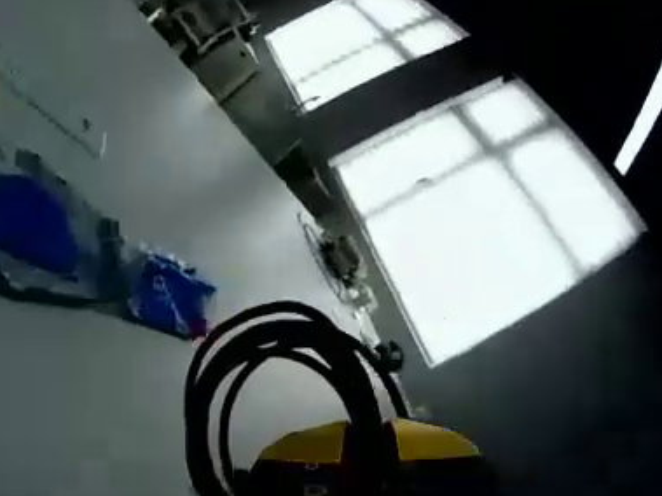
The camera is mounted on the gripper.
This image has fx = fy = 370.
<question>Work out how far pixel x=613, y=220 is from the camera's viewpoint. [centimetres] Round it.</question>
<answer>198 centimetres.</answer>
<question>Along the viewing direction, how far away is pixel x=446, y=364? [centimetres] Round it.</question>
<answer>201 centimetres.</answer>
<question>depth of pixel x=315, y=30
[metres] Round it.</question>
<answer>3.66 metres.</answer>
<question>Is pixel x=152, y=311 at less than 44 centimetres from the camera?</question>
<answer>Yes.</answer>
